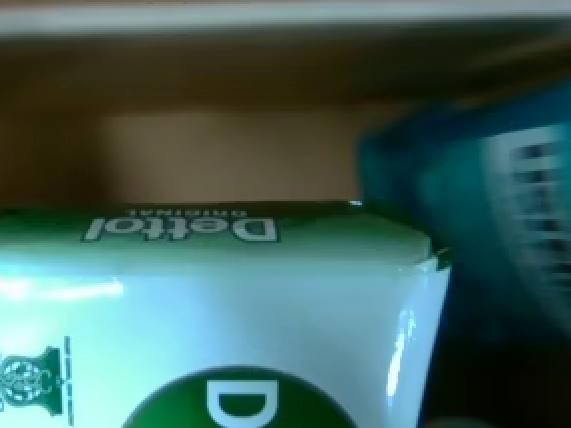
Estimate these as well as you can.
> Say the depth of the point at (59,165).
Close to 7.8 inches.
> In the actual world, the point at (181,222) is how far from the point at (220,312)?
Roughly 0.5 inches in a straight line.
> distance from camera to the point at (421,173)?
About 7.2 inches.
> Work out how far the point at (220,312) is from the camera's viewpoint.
Around 2.5 inches.
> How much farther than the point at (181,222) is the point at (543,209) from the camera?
Looks like 2.8 inches.
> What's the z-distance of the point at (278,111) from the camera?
It's about 8.7 inches away.
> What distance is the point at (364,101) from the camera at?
The point at (364,101) sits about 8.7 inches away.
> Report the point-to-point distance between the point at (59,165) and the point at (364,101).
4.0 inches or so.
